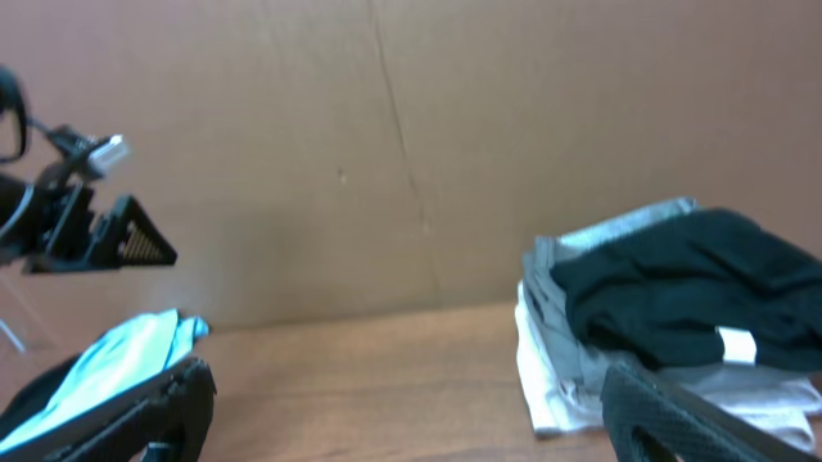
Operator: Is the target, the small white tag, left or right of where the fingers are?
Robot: Right.
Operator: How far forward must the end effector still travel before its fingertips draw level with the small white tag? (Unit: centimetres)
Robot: 23.9 cm.
